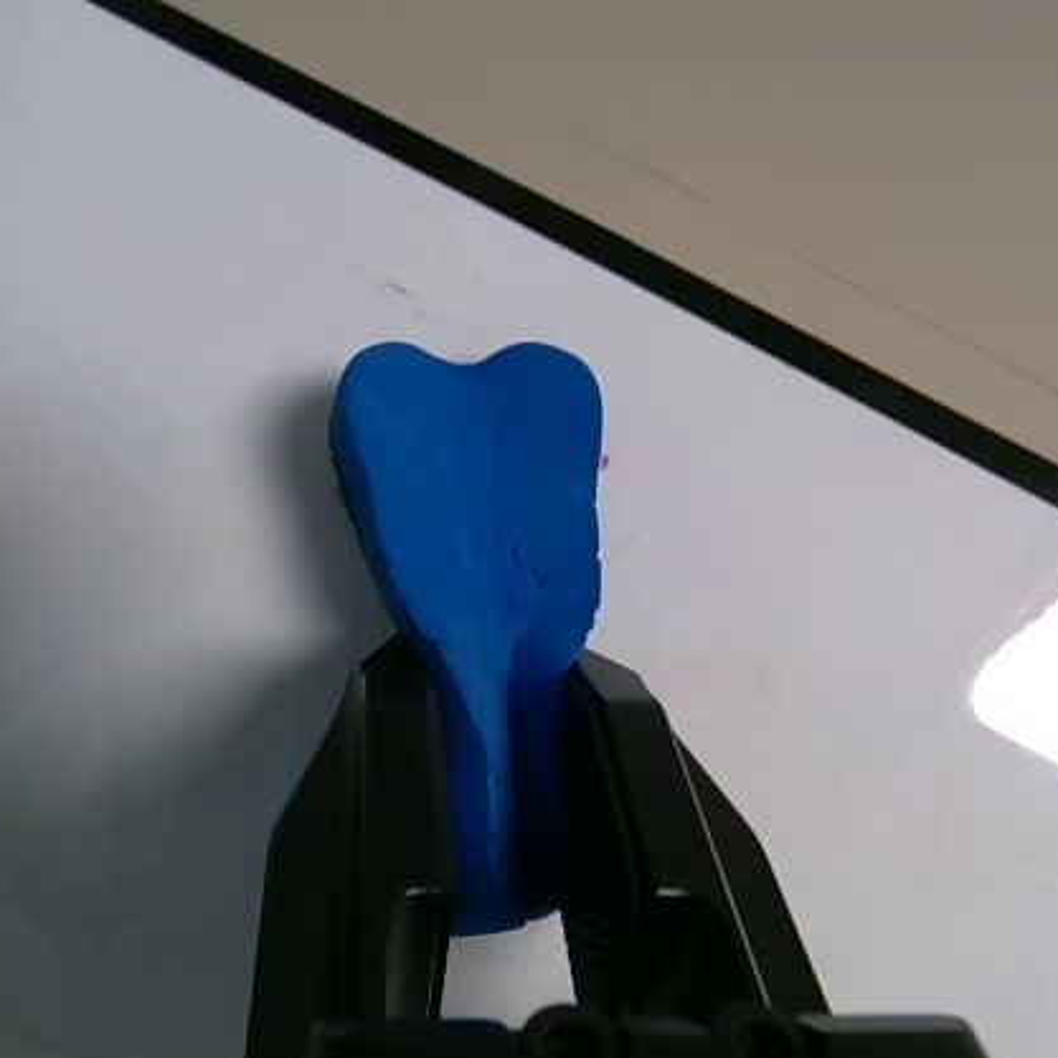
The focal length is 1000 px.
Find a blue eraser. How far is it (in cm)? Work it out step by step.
Pixel: (473, 546)
Endpoints: (466, 364), (466, 934)
Span in pixels = 934 - 364 = 570 px
Real span ≈ 7.3 cm
Depth = focal length × real span / span in pixels = 1000 × 7.3 / 570 = 12.8 cm
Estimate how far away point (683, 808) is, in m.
0.095
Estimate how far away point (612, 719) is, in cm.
10.7
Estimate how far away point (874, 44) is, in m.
0.188
